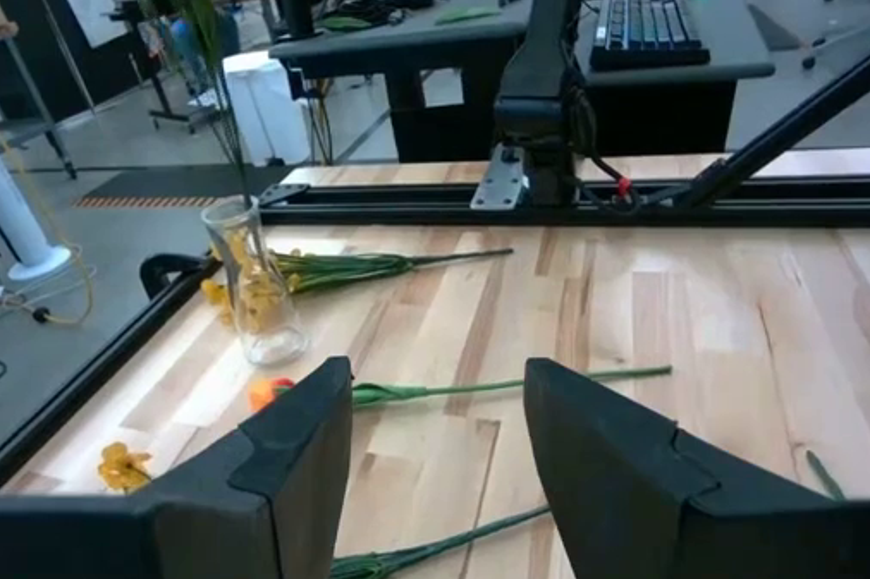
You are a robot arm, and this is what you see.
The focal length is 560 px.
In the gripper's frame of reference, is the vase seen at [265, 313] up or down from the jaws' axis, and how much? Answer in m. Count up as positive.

-0.132

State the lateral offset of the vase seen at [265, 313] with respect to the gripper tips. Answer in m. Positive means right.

-0.118

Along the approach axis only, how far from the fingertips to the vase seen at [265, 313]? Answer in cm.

34.3

